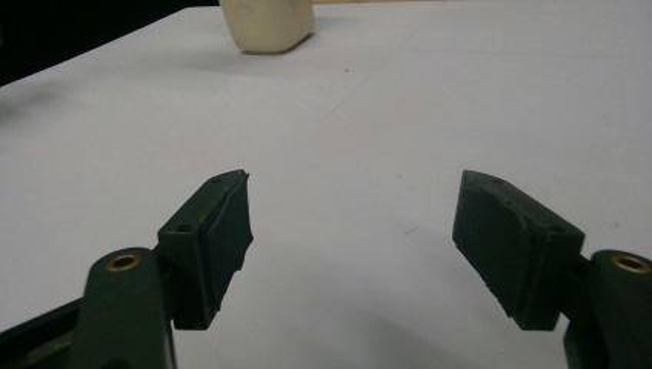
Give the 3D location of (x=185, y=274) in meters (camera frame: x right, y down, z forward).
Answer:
(-0.029, 0.018, 0.068)

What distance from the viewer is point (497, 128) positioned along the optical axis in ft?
0.67

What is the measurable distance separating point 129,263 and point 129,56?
51.3 centimetres

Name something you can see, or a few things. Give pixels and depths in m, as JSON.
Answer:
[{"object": "cup", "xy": [266, 25], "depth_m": 0.344}]

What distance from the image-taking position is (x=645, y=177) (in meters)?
0.16

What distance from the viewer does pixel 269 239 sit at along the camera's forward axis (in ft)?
0.56

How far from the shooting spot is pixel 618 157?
16.9 cm

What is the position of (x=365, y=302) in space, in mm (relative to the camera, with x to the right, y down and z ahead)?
(16, 48, 137)

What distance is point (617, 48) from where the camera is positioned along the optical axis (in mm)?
248

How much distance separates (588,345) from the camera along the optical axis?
6.1cm

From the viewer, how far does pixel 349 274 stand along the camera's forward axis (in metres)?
0.15

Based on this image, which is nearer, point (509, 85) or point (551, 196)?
point (551, 196)

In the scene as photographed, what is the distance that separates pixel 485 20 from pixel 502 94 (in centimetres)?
15.3

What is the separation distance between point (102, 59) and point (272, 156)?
16.73 inches

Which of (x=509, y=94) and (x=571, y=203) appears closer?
(x=571, y=203)

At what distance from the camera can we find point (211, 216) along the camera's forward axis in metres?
0.07

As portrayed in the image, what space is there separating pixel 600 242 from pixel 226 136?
0.762 feet

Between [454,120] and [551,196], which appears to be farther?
[454,120]
